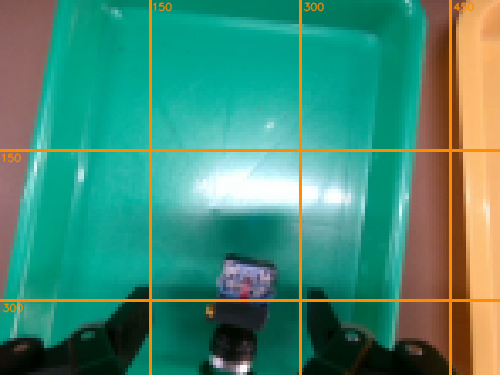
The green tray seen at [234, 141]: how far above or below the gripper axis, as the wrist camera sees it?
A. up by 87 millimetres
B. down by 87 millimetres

A

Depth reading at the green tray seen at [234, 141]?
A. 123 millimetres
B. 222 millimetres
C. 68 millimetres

B

